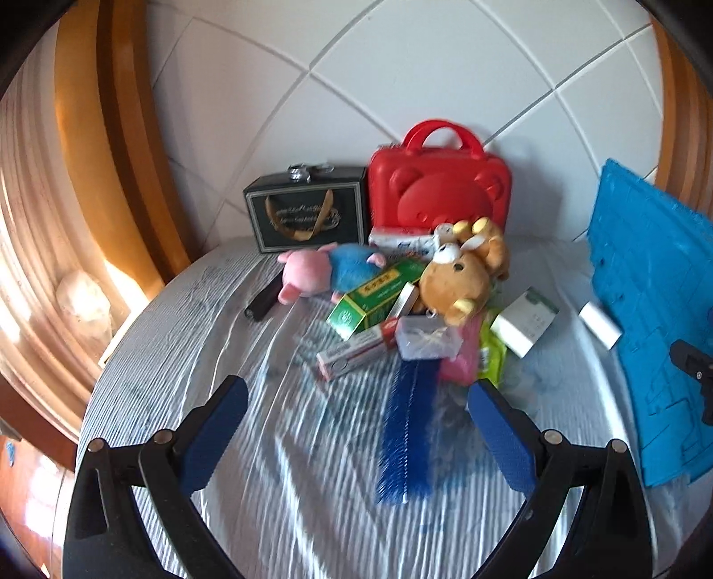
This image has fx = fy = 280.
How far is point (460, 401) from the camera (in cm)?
35.1
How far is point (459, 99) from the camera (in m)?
0.48
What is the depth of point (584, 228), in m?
0.63
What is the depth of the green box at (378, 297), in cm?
47.7
